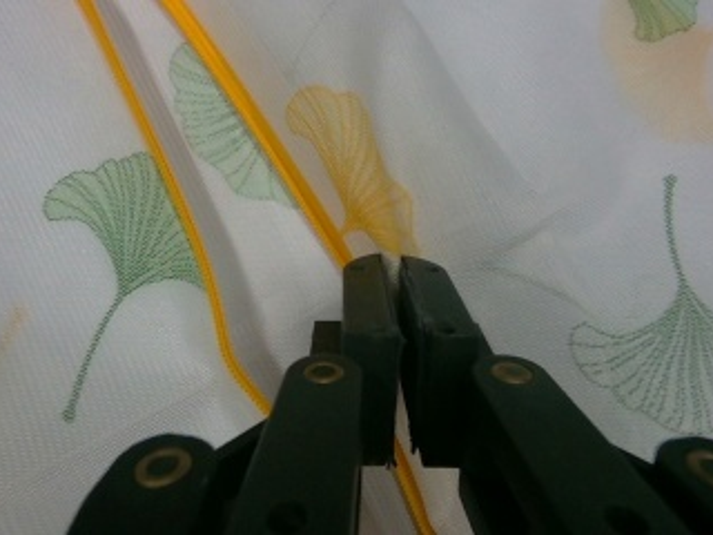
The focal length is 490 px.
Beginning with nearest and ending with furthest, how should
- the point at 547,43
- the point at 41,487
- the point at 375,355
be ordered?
the point at 375,355 < the point at 41,487 < the point at 547,43

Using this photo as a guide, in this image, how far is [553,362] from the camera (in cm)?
13.3

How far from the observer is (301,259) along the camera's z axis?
11.4cm

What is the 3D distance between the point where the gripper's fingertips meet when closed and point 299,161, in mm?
49

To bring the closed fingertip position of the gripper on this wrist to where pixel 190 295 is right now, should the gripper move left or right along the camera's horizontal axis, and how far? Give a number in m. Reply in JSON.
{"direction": "left", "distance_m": 0.049}

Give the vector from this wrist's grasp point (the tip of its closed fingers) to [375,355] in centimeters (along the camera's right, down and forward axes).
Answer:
(-0.4, 0.8, -3.4)

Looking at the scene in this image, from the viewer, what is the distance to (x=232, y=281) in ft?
0.396

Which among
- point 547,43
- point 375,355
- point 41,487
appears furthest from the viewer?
point 547,43

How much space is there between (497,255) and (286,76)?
0.257ft

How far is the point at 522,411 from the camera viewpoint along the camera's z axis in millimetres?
64

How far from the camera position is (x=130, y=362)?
118 millimetres

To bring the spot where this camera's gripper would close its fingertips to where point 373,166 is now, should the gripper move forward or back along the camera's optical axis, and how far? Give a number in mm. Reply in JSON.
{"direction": "forward", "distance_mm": 27}

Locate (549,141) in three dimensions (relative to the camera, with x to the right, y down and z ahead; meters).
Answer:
(0.056, -0.037, 0.141)

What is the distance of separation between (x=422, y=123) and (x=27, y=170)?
4.20 inches

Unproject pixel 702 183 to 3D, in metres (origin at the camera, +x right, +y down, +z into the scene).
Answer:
(0.100, -0.024, 0.140)

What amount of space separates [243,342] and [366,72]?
3.31 inches

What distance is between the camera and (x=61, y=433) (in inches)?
4.48

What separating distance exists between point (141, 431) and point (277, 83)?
0.098m

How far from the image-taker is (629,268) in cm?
13.6

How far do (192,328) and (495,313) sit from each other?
82mm

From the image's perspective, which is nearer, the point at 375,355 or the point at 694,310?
the point at 375,355

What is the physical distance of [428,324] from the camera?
7.9cm

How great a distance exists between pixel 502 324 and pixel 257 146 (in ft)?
0.275

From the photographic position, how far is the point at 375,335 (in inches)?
3.05

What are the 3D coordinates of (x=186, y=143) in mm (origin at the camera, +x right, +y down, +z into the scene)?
(-46, -33, 129)

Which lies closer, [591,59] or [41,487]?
[41,487]

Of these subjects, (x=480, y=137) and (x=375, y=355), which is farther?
(x=480, y=137)
